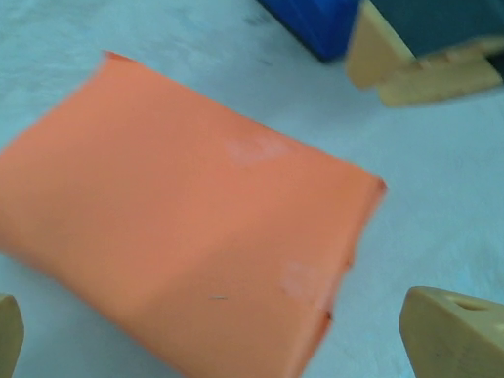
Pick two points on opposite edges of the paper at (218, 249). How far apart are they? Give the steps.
Physical size: about 21.4 cm
Edge pixels: (10, 145), (332, 306)
Size in the image = sqrt((332 - 10)^2 + (306 - 145)^2) = 360 px
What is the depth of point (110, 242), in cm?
20.9
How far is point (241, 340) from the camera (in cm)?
17.8
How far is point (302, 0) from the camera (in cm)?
38.3
